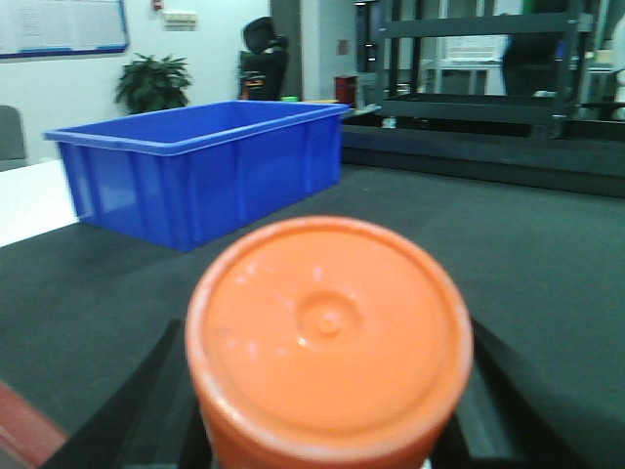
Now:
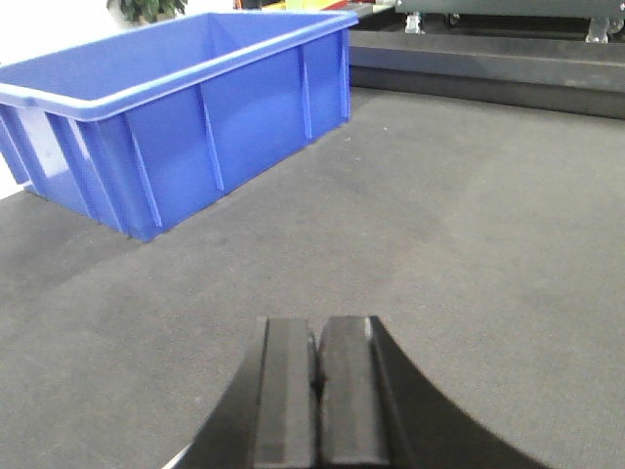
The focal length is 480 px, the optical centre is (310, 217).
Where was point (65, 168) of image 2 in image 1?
[130, 197]
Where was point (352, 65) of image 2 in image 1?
[341, 146]
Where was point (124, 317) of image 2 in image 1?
[176, 292]
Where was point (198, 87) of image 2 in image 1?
[236, 143]
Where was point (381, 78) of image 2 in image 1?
[363, 156]
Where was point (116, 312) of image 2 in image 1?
[170, 289]
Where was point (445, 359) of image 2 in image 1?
hidden
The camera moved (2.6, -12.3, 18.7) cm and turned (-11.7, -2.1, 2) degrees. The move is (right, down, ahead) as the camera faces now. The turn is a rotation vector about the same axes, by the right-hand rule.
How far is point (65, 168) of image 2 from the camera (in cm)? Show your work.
In image 1: (130, 197)
Lens distortion: small
Corrected for the turn = (130, 197) rotated by (11.7, 2.1, -2) degrees = (143, 104)
Shift in x = 143 − 65 = 78 px
Pixels from centre = 143 − 310 = -167 px
Depth = (focal length × move right − pixels from centre × move ahead) / shift = (480 × 2.6 − (-167) × 18.7) / 78 = (1248 − (-3122.9)) / 78 = 4370.9 / 78 = 56.0 cm
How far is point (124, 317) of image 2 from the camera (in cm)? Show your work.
In image 1: (176, 292)
Lens distortion: small
Corrected for the turn = (176, 292) rotated by (11.7, 2.1, -2) degrees = (197, 197)
Shift in y = 197 − 317 = -120 px
Pixels from centre = 197 − 217 = -20 px
Depth = (focal length × move down − pixels from centre × move ahead) / shift = (480 × (-12.3) − (-20) × 18.7) / (-120) = (-5904 − (-374)) / (-120) = -5530 / (-120) = 46.1 cm
